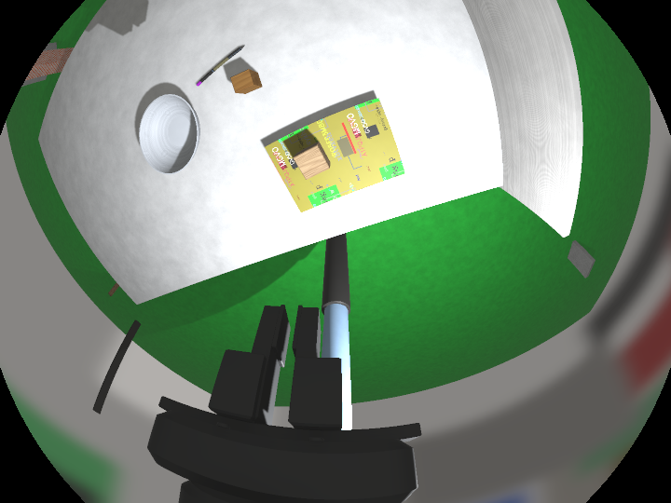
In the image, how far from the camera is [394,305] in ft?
5.66

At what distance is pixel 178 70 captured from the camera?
0.884ft

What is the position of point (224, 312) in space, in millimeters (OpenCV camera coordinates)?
(-1043, 572, 1835)

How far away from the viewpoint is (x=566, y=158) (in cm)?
19.1

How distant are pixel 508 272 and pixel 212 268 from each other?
2.12m

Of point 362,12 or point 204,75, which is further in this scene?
point 204,75

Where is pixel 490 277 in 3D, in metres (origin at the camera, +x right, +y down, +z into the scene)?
(1.327, 0.219, 1.558)

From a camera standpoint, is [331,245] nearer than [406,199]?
No

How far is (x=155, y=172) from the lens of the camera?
40.7cm

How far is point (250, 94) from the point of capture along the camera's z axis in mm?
329

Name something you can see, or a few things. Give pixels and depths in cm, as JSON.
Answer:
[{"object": "bowl", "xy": [169, 134], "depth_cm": 35.3}, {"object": "pen", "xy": [219, 64], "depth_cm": 27.7}, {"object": "book", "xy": [347, 150], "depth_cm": 38.1}, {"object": "cube", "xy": [312, 160], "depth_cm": 34.9}, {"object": "block", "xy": [246, 81], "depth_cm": 27.5}]

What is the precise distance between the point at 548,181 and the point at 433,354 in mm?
2625

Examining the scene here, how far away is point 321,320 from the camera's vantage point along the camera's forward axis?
185.0 centimetres

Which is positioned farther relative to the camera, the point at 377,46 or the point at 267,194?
the point at 267,194

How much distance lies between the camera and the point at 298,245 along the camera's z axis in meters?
0.54

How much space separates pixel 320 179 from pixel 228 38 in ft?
1.20

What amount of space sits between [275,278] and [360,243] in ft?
2.19

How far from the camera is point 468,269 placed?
4.931 feet
